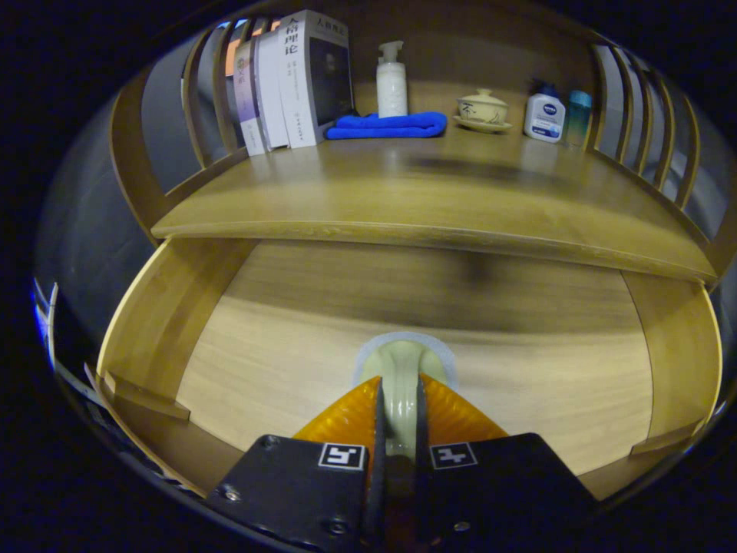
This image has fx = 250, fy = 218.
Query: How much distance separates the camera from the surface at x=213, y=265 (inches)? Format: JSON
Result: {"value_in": 9.5}
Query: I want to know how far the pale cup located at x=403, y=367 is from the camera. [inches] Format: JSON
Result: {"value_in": 5.3}
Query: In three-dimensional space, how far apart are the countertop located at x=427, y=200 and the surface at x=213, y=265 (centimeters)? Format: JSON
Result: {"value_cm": 24.3}
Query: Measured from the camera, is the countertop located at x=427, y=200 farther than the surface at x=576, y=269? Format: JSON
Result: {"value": false}
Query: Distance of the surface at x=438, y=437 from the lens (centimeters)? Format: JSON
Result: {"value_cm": 7.3}
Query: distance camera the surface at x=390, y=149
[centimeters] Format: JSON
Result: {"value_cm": 19.5}
